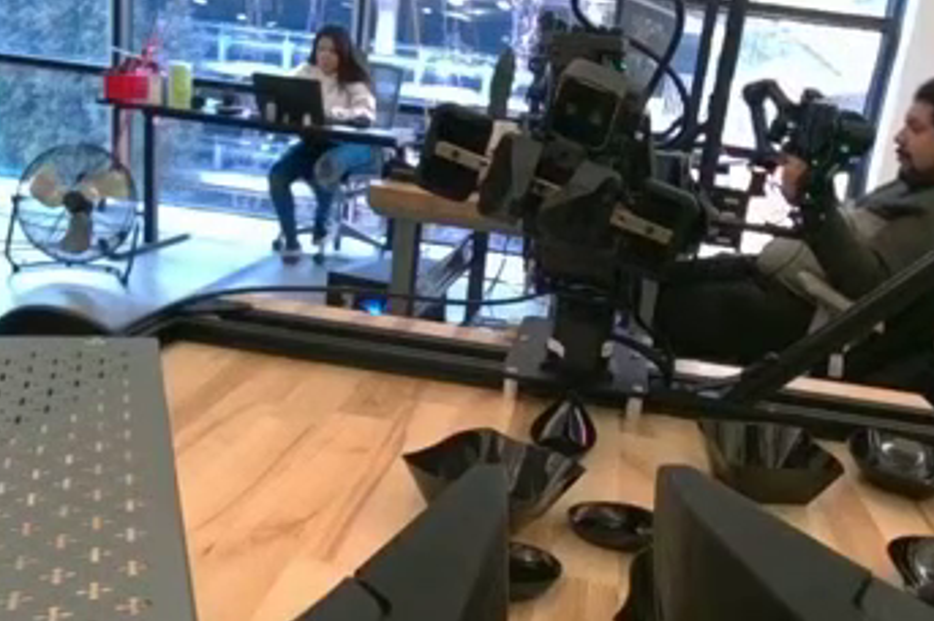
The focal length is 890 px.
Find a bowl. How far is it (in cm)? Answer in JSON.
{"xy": [769, 458], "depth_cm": 67.8}
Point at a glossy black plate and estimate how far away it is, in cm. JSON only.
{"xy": [910, 469], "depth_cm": 66.5}
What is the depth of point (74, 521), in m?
0.221
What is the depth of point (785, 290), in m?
2.271
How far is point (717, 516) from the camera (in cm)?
8.9
